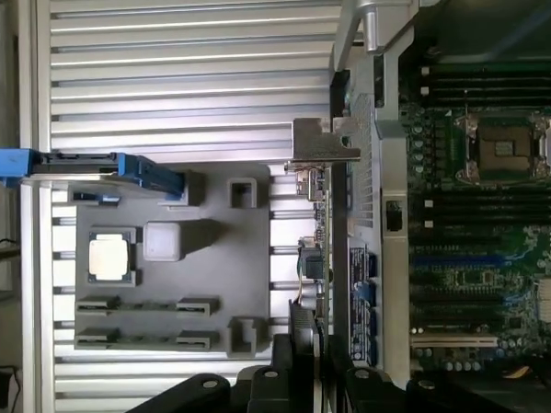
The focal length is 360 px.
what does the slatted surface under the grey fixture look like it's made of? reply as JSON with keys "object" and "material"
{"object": "slatted surface", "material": "metal, likely aluminium"}
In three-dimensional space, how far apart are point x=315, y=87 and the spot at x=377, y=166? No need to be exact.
Roughly 19 cm.
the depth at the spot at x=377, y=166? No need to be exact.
Roughly 24 cm.
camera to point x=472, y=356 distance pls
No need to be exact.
Roughly 37 cm.
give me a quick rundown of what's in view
A grey fixture sits on a silvery slatted surface on the left, holding a square chip, a pale block and a blue part. An open computer chassis with a green motherboard is on the right, with an empty-looking CPU socket and dark slots. Black gripper parts at the bottom edge are holding a circuit card with a metal bracket upright near the chassis edge.
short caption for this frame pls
Gripper holding a circuit card beside an open computer
